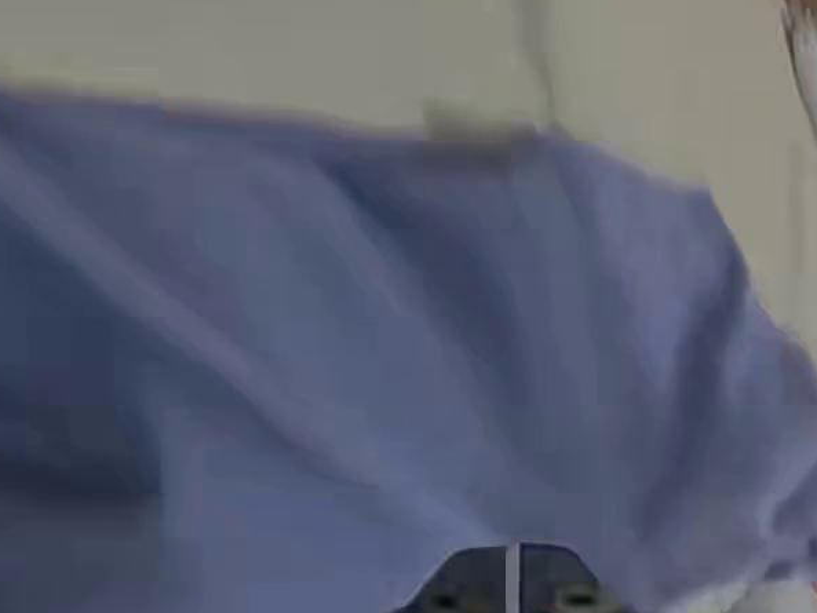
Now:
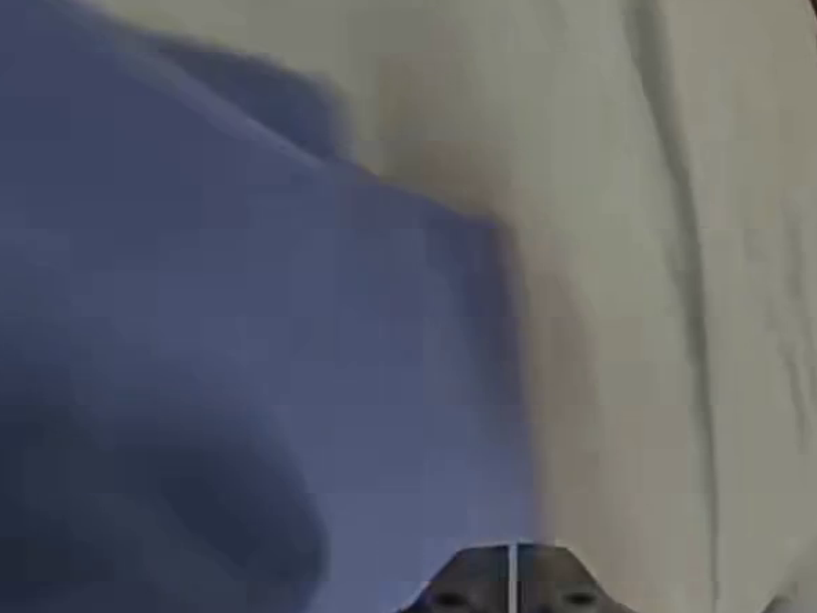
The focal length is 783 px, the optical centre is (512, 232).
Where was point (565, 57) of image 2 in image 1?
[415, 38]
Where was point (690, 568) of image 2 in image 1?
out of view
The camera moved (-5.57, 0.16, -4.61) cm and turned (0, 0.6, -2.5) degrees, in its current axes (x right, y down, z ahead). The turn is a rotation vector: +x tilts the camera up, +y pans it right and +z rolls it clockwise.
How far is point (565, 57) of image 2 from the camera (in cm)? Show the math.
Same point in image 1: (415, 38)
Lens distortion: small
Corrected for the turn = (415, 38) rotated by (0, -0.6, 2.5) degrees = (415, 34)
Disparity in x = 415 - 565 = -150 px
Pixels from centre = 415 - 512 = -97 px
Depth = (focal length × move right - pixels from centre × move ahead) / disparity = (783 × (-5.57) - (-97) × (-4.61)) / (-150) = (-4361.31 - 447.17) / (-150) = -4808.48 / (-150) = 32.1 cm
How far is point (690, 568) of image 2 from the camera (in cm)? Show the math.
Same point in image 1: out of view, so can't triangulate
Depth by eye ≈ 29.1 cm
